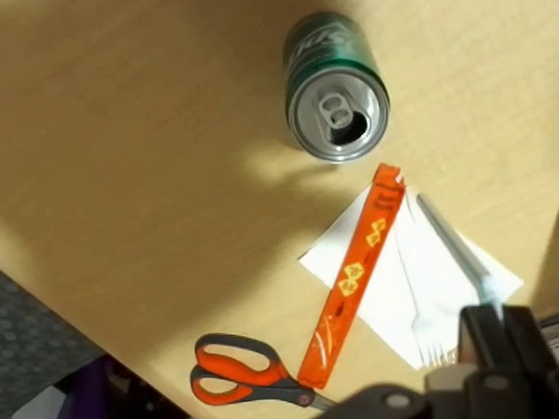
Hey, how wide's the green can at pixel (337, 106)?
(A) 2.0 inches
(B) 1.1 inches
(A) 2.0 inches
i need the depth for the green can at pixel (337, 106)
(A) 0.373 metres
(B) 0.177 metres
(A) 0.373 metres
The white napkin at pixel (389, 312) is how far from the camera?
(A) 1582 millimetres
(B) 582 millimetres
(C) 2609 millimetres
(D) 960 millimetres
(B) 582 millimetres
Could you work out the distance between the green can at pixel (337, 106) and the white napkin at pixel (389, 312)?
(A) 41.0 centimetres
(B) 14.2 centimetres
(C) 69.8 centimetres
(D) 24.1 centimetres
(D) 24.1 centimetres
